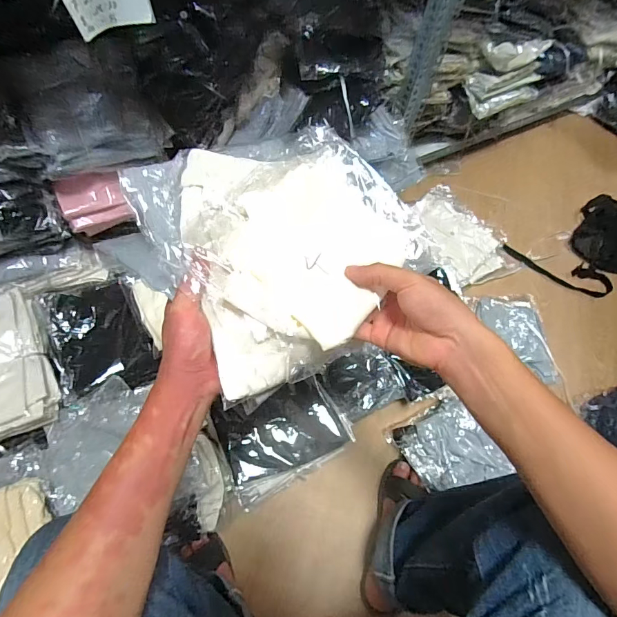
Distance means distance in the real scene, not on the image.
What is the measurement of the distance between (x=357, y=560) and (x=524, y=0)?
4.024ft

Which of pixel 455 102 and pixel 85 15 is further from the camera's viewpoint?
pixel 455 102

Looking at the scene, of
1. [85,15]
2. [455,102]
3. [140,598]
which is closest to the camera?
[140,598]

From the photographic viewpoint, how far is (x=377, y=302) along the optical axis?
15.02 inches

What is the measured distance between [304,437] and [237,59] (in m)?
0.770

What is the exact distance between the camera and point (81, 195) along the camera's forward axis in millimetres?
799

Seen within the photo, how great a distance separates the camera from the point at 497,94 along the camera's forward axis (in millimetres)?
1022

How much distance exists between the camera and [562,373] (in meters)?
0.934

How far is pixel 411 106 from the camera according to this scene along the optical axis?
2.983 ft

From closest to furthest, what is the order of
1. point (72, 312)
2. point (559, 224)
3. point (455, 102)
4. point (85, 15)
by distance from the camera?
point (85, 15) < point (72, 312) < point (455, 102) < point (559, 224)

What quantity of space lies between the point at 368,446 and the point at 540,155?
1075 mm

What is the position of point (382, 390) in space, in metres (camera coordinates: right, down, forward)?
(0.151, 0.170, 0.819)

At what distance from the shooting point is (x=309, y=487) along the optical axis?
80.2cm

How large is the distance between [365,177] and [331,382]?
0.506m

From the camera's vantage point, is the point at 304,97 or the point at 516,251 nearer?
the point at 304,97

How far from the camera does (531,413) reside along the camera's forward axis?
31.5 cm

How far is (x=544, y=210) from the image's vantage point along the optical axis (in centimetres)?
116.9

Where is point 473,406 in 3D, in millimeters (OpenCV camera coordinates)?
(139, 82, 335)

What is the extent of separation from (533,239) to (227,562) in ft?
3.598

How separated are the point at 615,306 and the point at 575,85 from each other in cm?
68.3

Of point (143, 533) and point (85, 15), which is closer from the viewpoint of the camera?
point (143, 533)

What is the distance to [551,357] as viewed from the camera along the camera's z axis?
0.946 metres

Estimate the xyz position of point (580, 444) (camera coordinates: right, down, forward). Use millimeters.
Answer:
(207, 103, 302)
